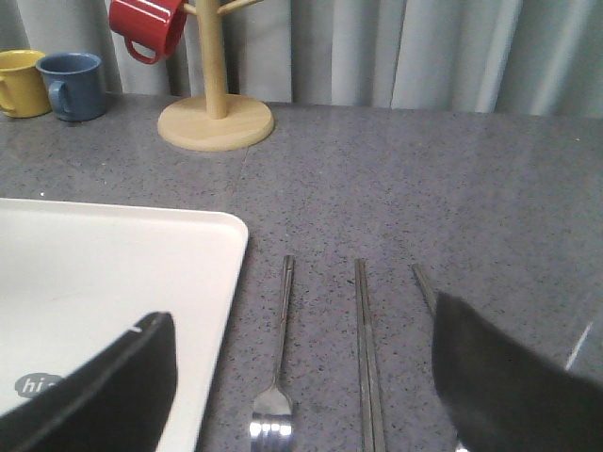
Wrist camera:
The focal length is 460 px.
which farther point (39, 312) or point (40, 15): point (40, 15)
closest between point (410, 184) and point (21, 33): point (410, 184)
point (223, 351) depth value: 32.9 cm
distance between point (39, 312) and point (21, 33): 49.4 cm
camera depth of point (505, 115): 65.4 cm
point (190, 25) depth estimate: 60.5 cm
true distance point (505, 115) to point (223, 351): 52.7 cm
